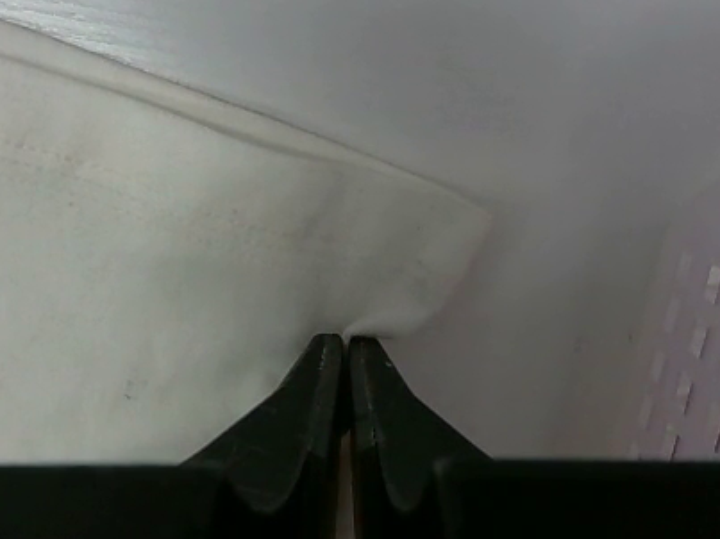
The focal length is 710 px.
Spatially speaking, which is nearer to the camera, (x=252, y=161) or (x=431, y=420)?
(x=431, y=420)

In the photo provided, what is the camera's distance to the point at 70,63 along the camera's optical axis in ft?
0.415

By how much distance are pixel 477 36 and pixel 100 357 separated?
100 mm

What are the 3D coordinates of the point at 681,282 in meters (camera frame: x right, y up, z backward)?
(0.073, -0.003, -0.160)

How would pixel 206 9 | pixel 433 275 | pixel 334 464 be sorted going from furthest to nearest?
pixel 433 275 → pixel 206 9 → pixel 334 464

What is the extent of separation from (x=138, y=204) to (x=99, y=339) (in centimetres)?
2.9

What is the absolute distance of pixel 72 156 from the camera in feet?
0.428

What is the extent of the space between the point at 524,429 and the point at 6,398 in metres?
0.113

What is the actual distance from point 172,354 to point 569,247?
8.8cm

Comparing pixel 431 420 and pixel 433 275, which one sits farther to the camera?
pixel 433 275

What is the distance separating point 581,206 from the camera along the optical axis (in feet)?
0.506

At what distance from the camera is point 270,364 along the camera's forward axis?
0.147 m

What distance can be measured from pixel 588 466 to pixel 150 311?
0.390 ft

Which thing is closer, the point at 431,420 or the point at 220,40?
the point at 431,420

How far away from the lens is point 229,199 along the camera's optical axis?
0.450ft

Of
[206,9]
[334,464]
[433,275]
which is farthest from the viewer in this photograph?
[433,275]

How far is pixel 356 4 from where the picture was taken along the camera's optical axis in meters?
0.135

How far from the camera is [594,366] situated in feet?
0.537

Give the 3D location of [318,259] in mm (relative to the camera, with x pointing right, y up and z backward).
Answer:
(-8, 2, -144)

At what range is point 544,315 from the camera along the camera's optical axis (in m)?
0.159

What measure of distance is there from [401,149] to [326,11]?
0.031 metres

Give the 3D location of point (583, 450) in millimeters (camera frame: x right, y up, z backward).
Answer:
(54, -44, -171)

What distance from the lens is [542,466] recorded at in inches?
1.33
